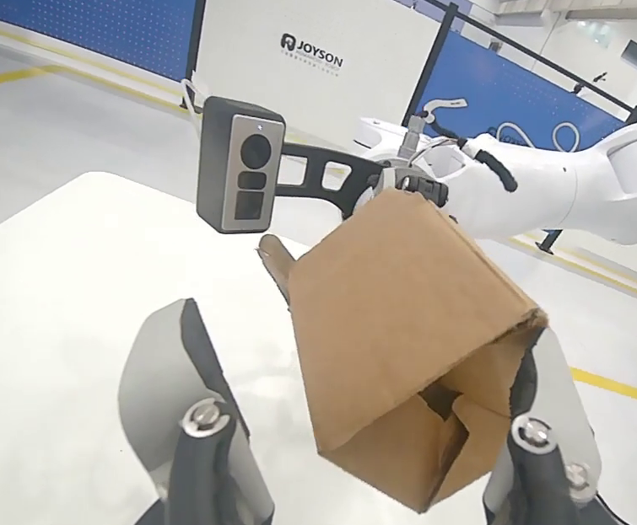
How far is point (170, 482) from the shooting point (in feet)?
0.24

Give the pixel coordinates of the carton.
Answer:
(403, 314)

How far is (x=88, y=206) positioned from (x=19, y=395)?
0.30 meters

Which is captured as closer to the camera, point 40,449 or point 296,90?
point 40,449

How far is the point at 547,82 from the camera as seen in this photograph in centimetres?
263.1

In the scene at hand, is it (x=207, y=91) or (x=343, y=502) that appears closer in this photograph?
(x=343, y=502)

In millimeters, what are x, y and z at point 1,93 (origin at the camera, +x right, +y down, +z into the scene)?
(-1598, -852, 2306)

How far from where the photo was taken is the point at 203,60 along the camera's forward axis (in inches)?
115.66

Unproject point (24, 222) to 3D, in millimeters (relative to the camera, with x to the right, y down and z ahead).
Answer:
(-320, -42, 485)

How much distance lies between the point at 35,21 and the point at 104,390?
11.391 ft

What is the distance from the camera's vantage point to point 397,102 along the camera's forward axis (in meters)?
2.85

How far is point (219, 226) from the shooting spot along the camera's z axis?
0.783 feet

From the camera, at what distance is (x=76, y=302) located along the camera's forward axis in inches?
16.18

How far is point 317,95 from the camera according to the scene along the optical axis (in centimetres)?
292.5

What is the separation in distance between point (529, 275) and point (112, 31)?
3.14 meters

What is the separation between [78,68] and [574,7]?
5.68 meters

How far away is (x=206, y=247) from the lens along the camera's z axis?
56.6 centimetres

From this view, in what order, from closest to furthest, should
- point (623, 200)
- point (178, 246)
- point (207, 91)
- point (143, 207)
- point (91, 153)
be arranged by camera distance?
point (623, 200) < point (178, 246) < point (143, 207) < point (91, 153) < point (207, 91)
